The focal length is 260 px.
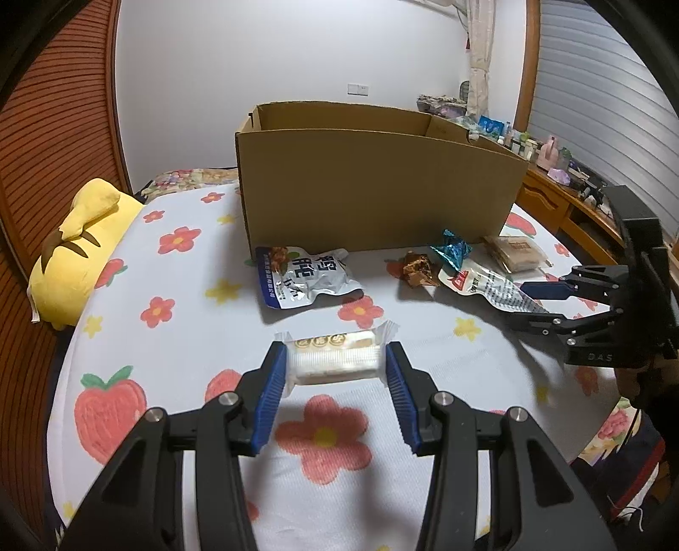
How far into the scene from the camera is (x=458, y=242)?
243 mm

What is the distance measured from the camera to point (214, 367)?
15.7cm

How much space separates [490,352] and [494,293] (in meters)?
0.06

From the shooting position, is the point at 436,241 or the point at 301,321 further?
the point at 436,241

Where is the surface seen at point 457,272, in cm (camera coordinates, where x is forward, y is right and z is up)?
(22.5, 11.1, 0.9)

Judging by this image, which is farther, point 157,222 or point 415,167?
point 157,222

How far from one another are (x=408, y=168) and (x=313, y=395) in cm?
18.8

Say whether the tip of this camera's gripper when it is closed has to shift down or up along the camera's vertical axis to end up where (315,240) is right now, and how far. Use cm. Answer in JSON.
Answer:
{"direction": "up", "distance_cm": 7.2}

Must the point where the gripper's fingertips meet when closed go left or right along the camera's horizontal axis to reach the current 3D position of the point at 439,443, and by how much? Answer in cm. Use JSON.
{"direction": "right", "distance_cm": 3.0}

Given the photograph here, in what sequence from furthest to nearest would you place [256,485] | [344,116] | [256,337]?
[344,116], [256,337], [256,485]

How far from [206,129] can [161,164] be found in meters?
0.47

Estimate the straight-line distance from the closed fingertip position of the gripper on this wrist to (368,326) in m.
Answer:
0.07

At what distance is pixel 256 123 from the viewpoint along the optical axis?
0.27m

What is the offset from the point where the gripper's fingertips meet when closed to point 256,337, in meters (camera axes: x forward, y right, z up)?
(0.049, -0.059, -0.005)

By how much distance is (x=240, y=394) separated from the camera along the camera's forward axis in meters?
0.08

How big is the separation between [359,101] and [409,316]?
6.872 ft

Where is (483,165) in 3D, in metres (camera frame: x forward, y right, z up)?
(0.207, 0.142, 0.114)

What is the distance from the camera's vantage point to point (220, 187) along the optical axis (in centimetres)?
36.5

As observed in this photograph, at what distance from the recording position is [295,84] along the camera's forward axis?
1.49 metres

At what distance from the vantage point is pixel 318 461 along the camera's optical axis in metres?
0.12

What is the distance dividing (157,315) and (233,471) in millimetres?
184

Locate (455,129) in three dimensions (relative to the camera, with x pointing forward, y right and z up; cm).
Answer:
(32.5, 18.3, 23.7)

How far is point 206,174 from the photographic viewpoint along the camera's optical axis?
3.584 ft

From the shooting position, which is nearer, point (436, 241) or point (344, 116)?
point (436, 241)

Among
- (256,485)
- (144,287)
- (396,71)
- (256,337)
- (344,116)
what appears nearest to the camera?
(256,485)

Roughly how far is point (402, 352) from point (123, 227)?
0.63 meters

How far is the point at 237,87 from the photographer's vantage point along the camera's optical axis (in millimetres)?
1380
